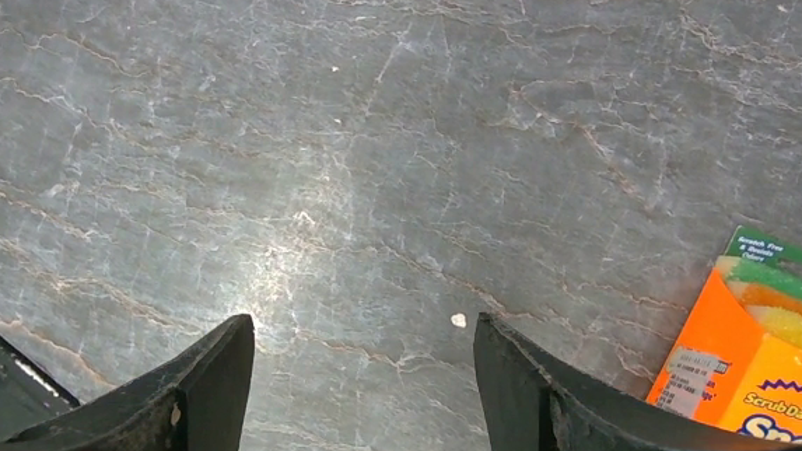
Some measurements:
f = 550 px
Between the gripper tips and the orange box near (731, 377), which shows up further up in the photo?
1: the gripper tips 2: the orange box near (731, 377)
1
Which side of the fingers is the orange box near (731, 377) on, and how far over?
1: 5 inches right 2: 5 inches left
1
